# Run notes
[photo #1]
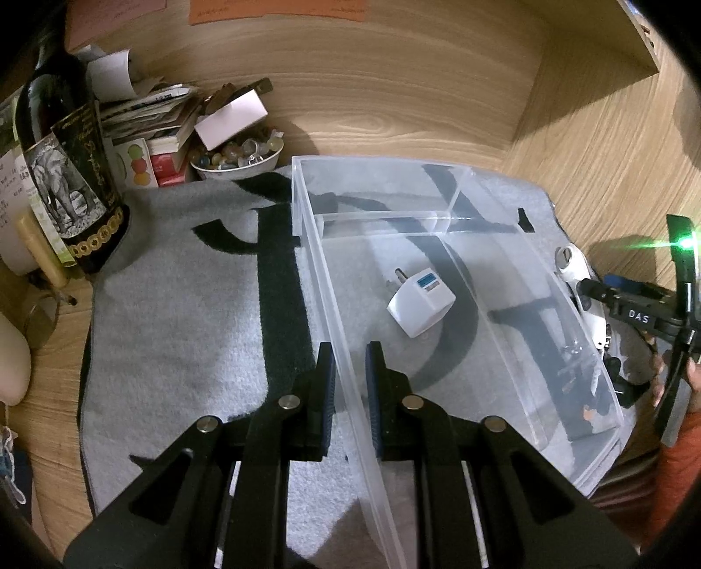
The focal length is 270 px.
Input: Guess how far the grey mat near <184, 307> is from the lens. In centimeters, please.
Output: 17.2cm
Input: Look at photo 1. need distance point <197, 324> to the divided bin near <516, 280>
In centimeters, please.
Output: 23.9cm
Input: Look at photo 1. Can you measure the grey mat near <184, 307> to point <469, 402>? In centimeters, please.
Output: 21.6cm
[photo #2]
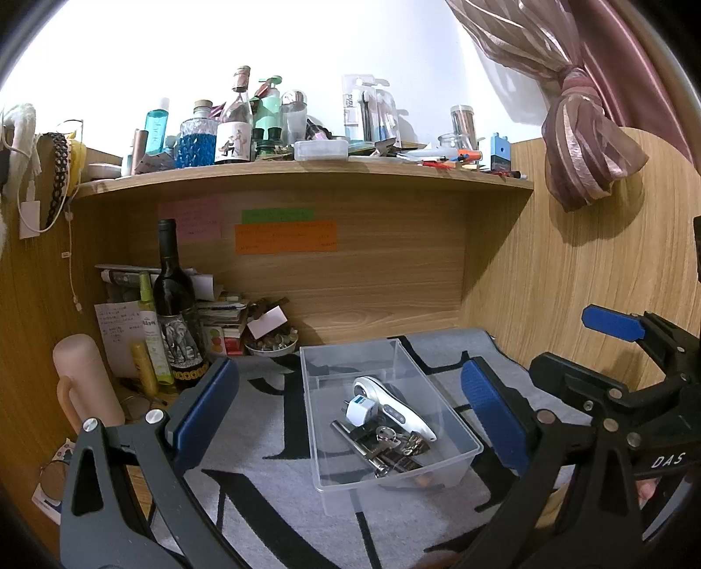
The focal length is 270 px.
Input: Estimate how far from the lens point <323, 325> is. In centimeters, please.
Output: 58.3cm
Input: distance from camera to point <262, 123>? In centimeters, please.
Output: 39.0cm
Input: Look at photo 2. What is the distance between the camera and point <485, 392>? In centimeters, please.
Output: 8.6cm
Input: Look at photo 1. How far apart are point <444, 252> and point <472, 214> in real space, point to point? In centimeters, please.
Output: 4.7cm
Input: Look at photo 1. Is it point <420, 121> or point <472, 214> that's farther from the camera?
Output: point <420, 121>
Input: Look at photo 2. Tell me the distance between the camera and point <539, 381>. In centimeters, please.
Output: 9.9cm
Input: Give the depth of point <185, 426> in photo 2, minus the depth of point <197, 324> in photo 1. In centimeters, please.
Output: -10.5cm
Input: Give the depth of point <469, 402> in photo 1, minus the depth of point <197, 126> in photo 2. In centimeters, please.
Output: -11.9cm
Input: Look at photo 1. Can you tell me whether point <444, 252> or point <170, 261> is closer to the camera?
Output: point <170, 261>
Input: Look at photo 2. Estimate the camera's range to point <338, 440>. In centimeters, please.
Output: 30.5cm
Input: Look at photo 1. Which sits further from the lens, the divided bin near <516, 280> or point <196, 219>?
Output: point <196, 219>
